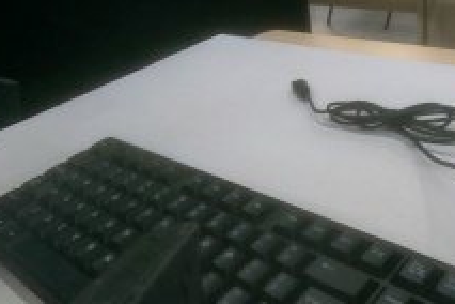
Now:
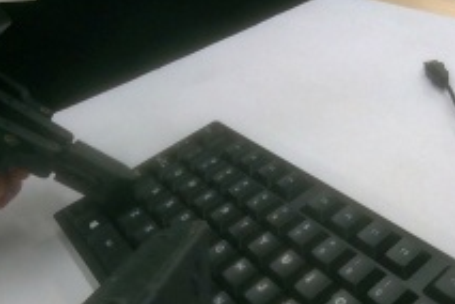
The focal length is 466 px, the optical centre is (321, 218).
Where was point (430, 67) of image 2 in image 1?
[296, 84]
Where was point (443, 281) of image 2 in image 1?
[284, 220]
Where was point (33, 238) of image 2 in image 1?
out of view
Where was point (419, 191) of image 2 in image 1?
[281, 173]
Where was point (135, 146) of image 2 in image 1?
[36, 167]
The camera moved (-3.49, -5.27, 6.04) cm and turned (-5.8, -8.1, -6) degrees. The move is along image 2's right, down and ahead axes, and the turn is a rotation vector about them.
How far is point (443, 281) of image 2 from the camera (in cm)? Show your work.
In image 1: (284, 220)
Lens distortion: small
Without the rotation = (284, 220) rotated by (5.8, 8.1, 6) degrees = (352, 172)
Shift in y = 172 − 281 = -109 px
Pixels from centre = 172 − 218 = -46 px
Depth = (focal length × move down − pixels from centre × move ahead) ÷ shift = (466 × (-5.27) − (-46) × 6.04) ÷ (-109) = (-2455.82 − (-277.84)) ÷ (-109) = -2177.98 ÷ (-109) = 20.0 cm
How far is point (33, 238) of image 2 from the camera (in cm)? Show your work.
In image 1: out of view, so can't triangulate
Depth ≈ 29.9 cm
